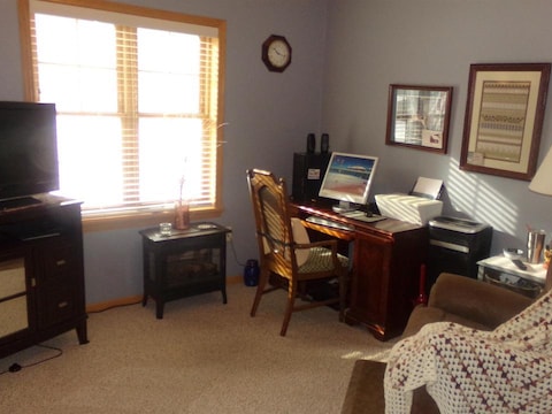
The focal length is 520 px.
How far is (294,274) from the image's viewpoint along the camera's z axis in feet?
10.7

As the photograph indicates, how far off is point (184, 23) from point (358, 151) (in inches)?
63.3

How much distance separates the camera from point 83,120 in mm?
3406

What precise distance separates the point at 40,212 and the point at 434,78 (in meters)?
2.57

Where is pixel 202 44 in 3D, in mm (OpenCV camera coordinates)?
(-522, -1171, 3789)

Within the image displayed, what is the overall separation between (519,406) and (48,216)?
243cm

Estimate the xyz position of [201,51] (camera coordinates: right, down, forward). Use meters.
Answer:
(-0.53, -1.12, 3.80)

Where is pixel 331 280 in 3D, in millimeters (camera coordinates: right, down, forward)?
(407, 531, 3768)

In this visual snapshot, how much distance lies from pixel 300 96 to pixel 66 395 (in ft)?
9.11

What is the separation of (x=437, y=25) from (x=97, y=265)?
2807 millimetres

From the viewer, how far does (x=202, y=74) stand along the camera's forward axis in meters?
3.85

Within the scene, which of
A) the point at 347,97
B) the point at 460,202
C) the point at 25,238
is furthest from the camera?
the point at 347,97

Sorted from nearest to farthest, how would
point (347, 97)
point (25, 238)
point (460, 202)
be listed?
point (25, 238) < point (460, 202) < point (347, 97)

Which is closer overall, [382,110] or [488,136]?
[488,136]

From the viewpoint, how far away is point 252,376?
2.83 meters

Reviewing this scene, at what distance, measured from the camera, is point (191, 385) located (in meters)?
2.75

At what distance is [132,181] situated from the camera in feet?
12.1

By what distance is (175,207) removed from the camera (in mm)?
3719

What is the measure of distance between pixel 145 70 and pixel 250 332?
1887 millimetres

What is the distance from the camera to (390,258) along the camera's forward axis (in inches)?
123

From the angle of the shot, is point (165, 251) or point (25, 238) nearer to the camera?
point (25, 238)

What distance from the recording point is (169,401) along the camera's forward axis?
2601 millimetres

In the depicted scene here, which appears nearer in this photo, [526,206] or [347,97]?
[526,206]
